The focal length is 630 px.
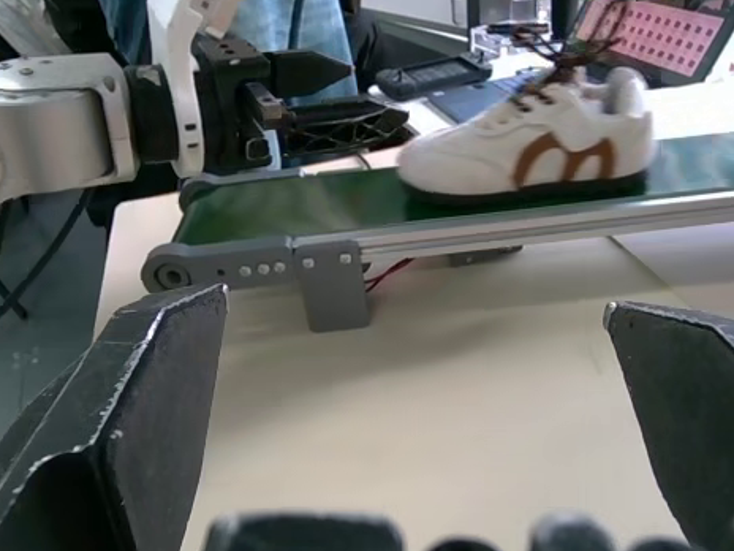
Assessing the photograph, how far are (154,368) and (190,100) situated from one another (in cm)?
24.6

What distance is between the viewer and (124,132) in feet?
0.933

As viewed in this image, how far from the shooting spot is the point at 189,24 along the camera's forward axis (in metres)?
0.274

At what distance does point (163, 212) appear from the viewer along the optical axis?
1.898 ft

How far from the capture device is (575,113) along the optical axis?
35.7 centimetres

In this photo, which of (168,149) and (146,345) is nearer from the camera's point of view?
(146,345)

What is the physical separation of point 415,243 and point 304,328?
3.67 inches

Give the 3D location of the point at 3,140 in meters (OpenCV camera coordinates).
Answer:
(-0.148, -0.055, 0.258)

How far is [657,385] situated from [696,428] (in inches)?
0.45

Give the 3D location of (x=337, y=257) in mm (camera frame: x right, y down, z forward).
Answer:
(-16, -10, 363)

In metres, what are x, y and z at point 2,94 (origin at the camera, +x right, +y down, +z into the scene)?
(-0.150, -0.075, 0.260)

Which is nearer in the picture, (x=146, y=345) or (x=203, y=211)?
(x=146, y=345)

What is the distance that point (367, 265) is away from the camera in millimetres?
382

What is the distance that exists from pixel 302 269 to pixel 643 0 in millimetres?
755

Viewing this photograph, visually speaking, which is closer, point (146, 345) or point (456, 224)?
point (146, 345)

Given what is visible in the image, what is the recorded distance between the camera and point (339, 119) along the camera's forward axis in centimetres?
35.4

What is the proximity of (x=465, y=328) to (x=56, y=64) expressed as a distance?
261 millimetres

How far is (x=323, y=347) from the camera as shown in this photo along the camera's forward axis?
1.273ft

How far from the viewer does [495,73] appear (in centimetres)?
100.5

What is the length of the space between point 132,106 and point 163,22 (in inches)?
1.60

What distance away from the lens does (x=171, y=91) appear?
0.288 metres
